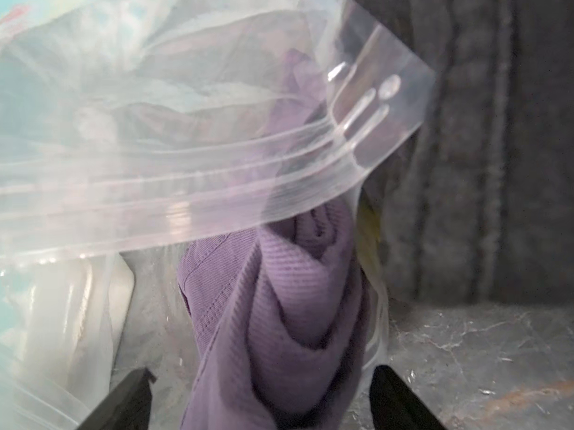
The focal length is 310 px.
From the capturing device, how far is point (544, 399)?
15.4 centimetres

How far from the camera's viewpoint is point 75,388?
0.449 metres

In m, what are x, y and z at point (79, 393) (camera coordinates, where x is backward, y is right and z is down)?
(-0.456, -0.320, 0.257)

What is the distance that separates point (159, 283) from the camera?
17.04 inches

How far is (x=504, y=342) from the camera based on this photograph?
0.547 feet

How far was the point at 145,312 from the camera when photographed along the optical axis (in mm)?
451

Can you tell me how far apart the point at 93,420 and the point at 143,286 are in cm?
44.2

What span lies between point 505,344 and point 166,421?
365 millimetres

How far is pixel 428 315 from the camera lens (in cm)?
19.2

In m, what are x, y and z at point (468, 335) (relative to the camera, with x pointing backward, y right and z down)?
(-0.177, 0.096, 0.060)

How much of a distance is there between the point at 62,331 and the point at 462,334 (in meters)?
0.492

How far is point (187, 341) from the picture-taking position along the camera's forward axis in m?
0.361

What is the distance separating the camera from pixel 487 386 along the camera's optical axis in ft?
0.551

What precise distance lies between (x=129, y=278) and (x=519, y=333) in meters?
0.489

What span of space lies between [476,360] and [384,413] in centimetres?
11.2

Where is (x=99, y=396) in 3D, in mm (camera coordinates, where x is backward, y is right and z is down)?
(-483, -304, 274)

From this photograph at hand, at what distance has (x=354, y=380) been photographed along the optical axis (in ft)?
0.327

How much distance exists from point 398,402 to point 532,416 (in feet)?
0.402
